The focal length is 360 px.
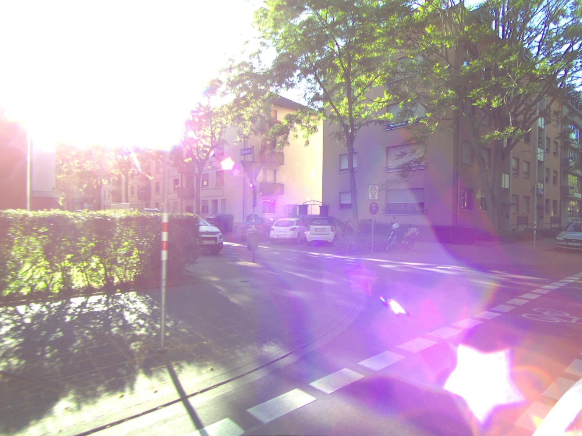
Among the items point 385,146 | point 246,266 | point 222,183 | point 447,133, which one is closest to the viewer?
point 246,266

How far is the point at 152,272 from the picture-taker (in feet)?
25.0

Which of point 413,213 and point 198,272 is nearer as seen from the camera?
point 198,272

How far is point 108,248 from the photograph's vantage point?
6.36 meters

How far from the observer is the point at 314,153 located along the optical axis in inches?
1511

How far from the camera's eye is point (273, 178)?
35.0 meters

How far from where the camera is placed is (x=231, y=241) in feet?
73.0

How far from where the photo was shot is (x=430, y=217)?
22729 mm

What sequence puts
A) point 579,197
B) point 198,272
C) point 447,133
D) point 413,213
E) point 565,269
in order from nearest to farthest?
point 198,272 → point 565,269 → point 447,133 → point 413,213 → point 579,197

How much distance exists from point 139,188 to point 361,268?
1868 inches

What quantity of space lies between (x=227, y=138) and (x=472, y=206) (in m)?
22.9

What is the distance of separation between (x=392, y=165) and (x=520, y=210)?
12.4m

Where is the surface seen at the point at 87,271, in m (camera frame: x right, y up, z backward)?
(-3.56, -0.91, -6.31)

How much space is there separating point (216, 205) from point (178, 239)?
31798mm

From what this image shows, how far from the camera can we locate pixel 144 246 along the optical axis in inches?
274

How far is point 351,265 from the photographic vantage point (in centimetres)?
1089

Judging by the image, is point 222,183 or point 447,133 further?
point 222,183

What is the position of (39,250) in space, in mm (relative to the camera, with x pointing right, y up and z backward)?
(-4139, -512, -5900)

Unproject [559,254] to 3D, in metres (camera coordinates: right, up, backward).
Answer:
(10.72, -1.40, -14.53)

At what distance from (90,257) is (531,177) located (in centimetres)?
3429

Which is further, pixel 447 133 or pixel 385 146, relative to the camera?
pixel 385 146

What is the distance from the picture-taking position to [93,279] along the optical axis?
6.65 m

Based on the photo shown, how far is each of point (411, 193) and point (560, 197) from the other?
23170mm
